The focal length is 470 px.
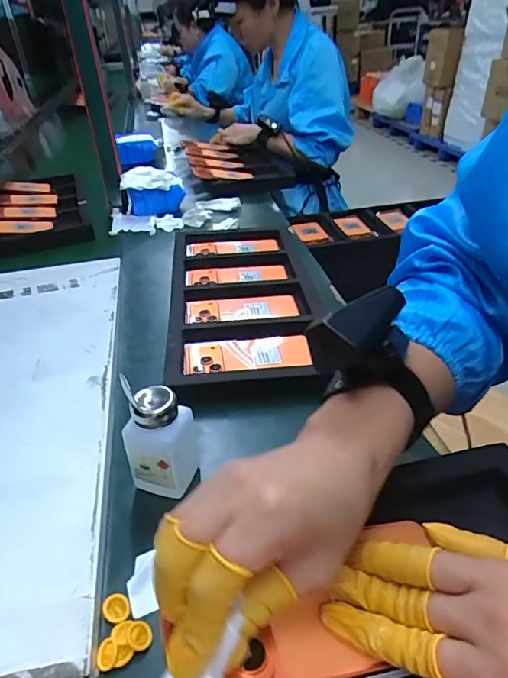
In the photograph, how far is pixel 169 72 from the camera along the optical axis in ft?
7.68

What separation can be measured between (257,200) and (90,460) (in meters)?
0.90

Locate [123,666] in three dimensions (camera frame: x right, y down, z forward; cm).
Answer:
(-9.5, 23.9, 32.6)

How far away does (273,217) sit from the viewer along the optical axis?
3.841 ft

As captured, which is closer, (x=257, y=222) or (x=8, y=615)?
(x=8, y=615)

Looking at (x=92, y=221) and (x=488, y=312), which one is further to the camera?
(x=92, y=221)

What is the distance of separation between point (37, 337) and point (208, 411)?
30.1 cm

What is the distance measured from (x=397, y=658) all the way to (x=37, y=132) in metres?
2.14

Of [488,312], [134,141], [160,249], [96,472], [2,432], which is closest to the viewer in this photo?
[488,312]

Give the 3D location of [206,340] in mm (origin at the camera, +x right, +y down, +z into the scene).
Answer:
(-70, 3, 698)

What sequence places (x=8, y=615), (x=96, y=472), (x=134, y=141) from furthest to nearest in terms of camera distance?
1. (x=134, y=141)
2. (x=96, y=472)
3. (x=8, y=615)

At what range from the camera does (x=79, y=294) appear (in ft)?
2.64

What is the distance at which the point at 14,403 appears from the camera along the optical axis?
1.902 ft

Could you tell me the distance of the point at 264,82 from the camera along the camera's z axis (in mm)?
1426

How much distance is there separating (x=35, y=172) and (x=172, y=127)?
543mm

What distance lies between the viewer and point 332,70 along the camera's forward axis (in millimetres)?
1263

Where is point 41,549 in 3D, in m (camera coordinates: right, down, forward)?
(-0.187, 0.186, 0.401)

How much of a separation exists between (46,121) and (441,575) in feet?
7.33

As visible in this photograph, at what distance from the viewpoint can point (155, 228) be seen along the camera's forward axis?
3.590ft

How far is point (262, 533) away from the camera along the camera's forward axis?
0.619 ft

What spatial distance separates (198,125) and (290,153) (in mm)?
572

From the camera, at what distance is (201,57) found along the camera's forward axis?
82.74 inches

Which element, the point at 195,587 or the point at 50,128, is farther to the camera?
the point at 50,128
